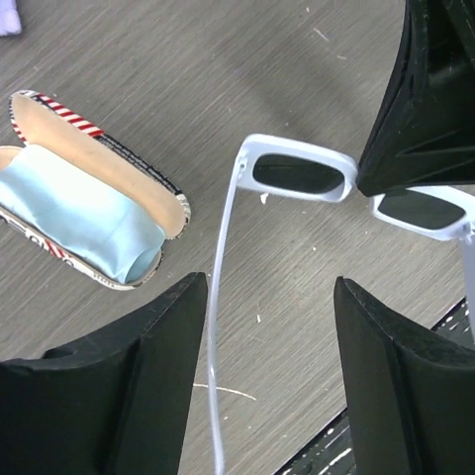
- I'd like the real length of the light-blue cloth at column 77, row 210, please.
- Approximately 5.4 inches
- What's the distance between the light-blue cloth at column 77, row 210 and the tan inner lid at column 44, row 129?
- Approximately 2.6 inches
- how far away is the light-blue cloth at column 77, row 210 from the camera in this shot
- Approximately 12.1 inches
